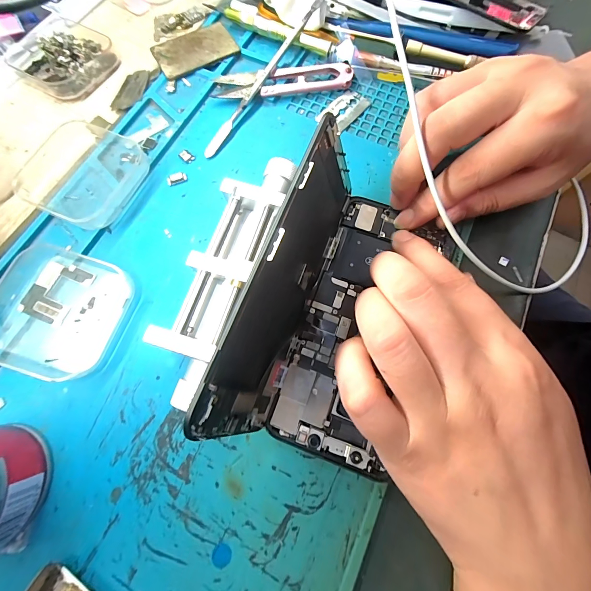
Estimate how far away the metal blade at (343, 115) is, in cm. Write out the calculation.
Edges: (315, 119), (370, 102)
True size across the view ≈ 4.2 cm
Size in pixels = √((370 - 315)² + (119 - 102)²) = 58 px
Focal length ≈ 310 px
Depth = focal length · true size / size in pixels = 310 · 4.2 / 58 = 22.4 cm
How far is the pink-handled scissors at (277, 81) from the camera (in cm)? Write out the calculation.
Edges: (219, 86), (354, 73)
True size across the view ≈ 10.0 cm
Size in pixels = √((354 - 219)² + (86 - 73)²) = 136 px
Depth = focal length · true size / size in pixels = 310 · 10.0 / 136 = 22.8 cm
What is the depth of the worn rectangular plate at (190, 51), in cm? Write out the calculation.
Edges: (158, 65), (231, 36)
True size across the view ≈ 6.2 cm
Size in pixels = √((231 - 158)² + (65 - 36)²) = 79 px
Depth = focal length · true size / size in pixels = 310 · 6.2 / 79 = 24.3 cm
